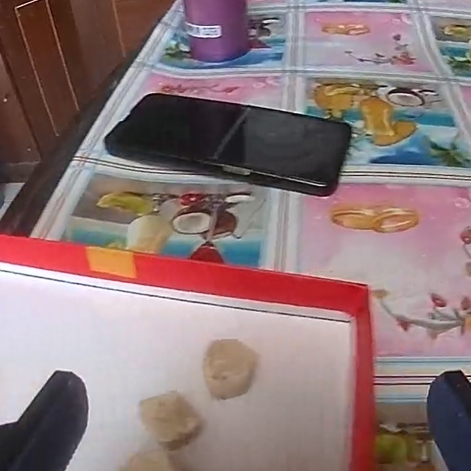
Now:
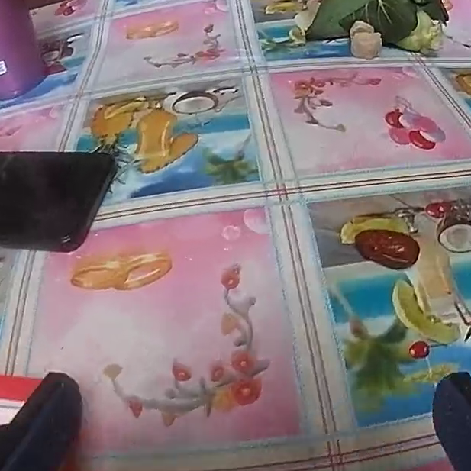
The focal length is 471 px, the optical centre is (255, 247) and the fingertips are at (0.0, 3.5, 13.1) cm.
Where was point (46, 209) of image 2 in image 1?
[300, 157]
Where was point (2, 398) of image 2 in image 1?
[294, 304]
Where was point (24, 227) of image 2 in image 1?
[281, 168]
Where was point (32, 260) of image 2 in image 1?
[286, 198]
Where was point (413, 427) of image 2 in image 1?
out of view
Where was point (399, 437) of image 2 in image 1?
out of view
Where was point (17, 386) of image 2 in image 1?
[327, 290]
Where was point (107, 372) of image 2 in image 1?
[375, 294]
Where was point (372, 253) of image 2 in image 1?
out of view
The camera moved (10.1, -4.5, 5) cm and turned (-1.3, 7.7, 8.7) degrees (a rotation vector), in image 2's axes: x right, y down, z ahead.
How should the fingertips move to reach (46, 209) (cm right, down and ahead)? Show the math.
In image 1: (300, 157)
Lens distortion: too large to triangulate
Estimated depth ≈ 25.8 cm
Right of the camera ≈ -12.4 cm
Down from the camera ≈ -2.2 cm
Offset = (right, down, depth) - fingertips = (-12.4, -2.2, 25.8) - (0.0, 3.5, 13.1) = (-12.4, -5.7, 12.7) cm
Is that point where the fingertips would close? no
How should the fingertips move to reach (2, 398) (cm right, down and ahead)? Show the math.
In image 1: (294, 304)
Lens distortion: too large to triangulate
Estimated depth ≈ 17.6 cm
Right of the camera ≈ -11.0 cm
Down from the camera ≈ 6.6 cm
Offset = (right, down, depth) - fingertips = (-11.0, 6.6, 17.6) - (0.0, 3.5, 13.1) = (-11.0, 3.1, 4.5) cm
Is that point where the fingertips would close? no
